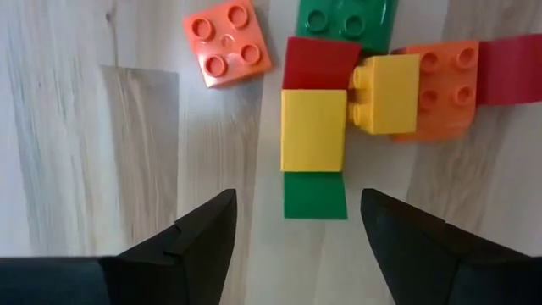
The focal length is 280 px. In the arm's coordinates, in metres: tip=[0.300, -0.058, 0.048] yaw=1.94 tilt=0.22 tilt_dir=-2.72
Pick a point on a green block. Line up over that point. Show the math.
Green block: at (315, 198)
Going straight down, the gripper lands at: (295, 188)
Error right in the picture ~ 0.010 m
Error up in the picture ~ -0.005 m
Picture right, in the arm's axes = (cos(yaw), sin(yaw)) = (cos(1.94), sin(1.94)) = (-0.361, 0.933)
Picture up, in the arm's axes = (-sin(yaw), cos(yaw)) = (-0.933, -0.361)
Move = error right * picture right + error up * picture up = 0.010 * (-0.361, 0.933) + (-0.005) * (-0.933, -0.361) = (0.001, 0.011) m
Goal = tip + move = (0.300, -0.058) + (0.001, 0.011) = (0.301, -0.047) m
Length of the move = sqrt(0.001**2 + 0.011**2) = 0.011 m
Lined up before the move (within 0.02 m)? 0.011 < 0.02, so yes
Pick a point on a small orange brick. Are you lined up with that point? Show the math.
Small orange brick: at (223, 30)
Going straight down, the gripper lands at: (295, 188)
Error right in the picture ~ -0.031 m
Error up in the picture ~ 0.071 m
Picture right, in the arm's axes = (cos(yaw), sin(yaw)) = (cos(1.94), sin(1.94)) = (-0.361, 0.933)
Picture up, in the arm's axes = (-sin(yaw), cos(yaw)) = (-0.933, -0.361)
Move = error right * picture right + error up * picture up = -0.031 * (-0.361, 0.933) + 0.071 * (-0.933, -0.361) = (-0.055, -0.055) m
Goal = tip + move = (0.300, -0.058) + (-0.055, -0.055) = (0.245, -0.113) m
Length of the move = sqrt((-0.055)**2 + (-0.055)**2) = 0.078 m
Lined up (within 0.02 m)? 0.078 >= 0.02, so no
